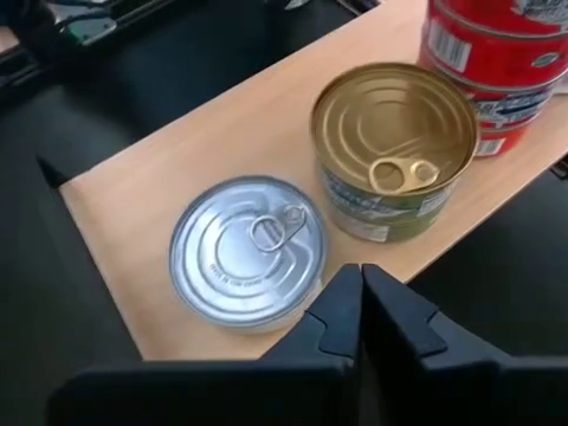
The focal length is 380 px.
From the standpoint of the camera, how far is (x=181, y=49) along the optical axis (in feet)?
1.817

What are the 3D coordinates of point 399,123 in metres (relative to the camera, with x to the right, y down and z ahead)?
(0.062, -0.048, 0.198)

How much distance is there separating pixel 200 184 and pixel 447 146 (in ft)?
0.543

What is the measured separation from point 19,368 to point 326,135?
37.9 centimetres

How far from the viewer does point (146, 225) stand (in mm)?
264

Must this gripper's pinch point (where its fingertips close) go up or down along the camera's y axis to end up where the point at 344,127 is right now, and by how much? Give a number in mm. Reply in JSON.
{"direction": "up", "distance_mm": 64}

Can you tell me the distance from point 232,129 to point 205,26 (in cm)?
35.5

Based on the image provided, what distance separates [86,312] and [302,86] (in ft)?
1.003

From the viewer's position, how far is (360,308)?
75 millimetres

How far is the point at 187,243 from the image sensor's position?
21.9 centimetres

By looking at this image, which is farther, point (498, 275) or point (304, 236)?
point (498, 275)

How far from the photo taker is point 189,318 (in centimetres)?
23.2

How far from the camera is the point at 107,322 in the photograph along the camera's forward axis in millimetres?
395

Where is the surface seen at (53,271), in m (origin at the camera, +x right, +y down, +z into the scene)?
(-0.240, 0.062, 0.430)

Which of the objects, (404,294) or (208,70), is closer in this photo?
(404,294)

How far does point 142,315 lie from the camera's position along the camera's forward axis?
9.36 inches

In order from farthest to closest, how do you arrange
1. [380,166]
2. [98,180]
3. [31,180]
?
1. [31,180]
2. [98,180]
3. [380,166]

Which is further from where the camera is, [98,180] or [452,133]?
[98,180]

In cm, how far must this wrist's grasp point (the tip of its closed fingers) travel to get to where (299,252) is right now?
10.2

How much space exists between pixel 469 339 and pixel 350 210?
15.1cm

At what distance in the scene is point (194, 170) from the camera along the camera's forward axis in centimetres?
27.8

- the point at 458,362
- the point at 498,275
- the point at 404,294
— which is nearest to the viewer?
the point at 458,362

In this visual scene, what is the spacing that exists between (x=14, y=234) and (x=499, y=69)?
0.501 meters

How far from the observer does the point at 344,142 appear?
0.196m

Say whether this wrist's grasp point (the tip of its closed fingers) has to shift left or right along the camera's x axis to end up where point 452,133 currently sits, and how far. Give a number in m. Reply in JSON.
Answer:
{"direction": "right", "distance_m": 0.064}

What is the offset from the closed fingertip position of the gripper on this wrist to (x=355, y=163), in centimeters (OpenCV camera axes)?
(1.3, -4.3, 8.3)

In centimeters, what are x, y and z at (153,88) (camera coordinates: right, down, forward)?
(-17.1, -16.5, 52.7)
